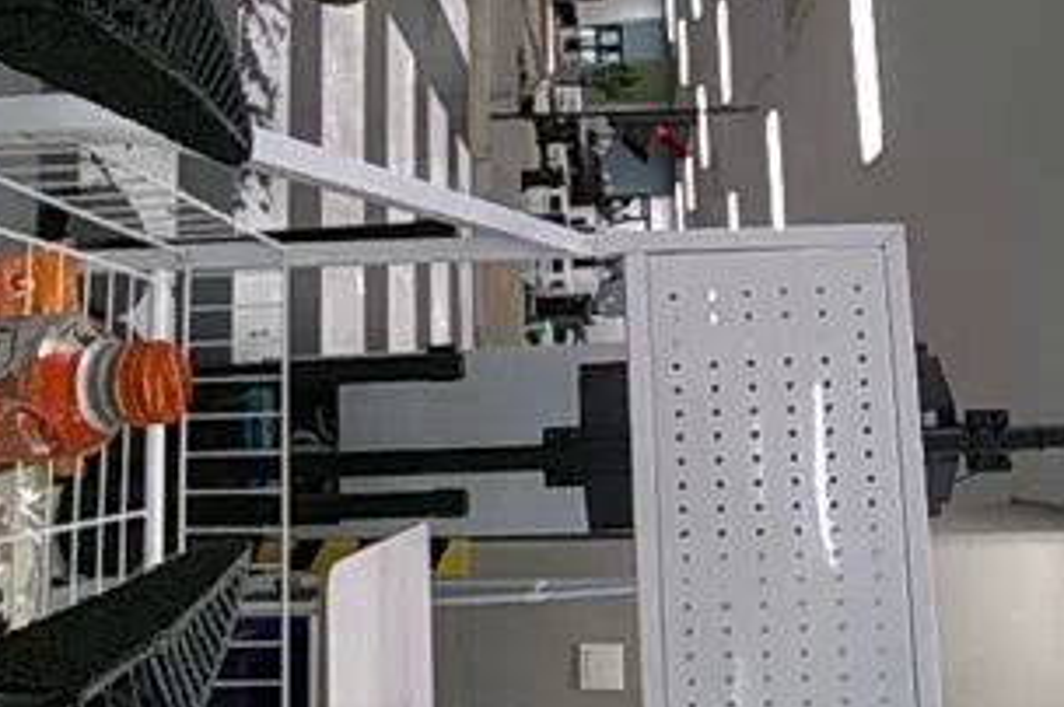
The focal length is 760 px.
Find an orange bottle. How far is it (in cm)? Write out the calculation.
Location: (33, 386)
Opposite edges: (49, 315), (56, 459)
Size in pixels = sqrt((56 - 49)^2 + (459 - 315)^2) = 144 px
True size ≈ 6.2 cm
Depth = focal length * true size / size in pixels = 760 * 6.2 / 144 = 32.7 cm
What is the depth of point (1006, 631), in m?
1.961
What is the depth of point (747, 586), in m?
0.501
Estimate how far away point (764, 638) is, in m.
0.495
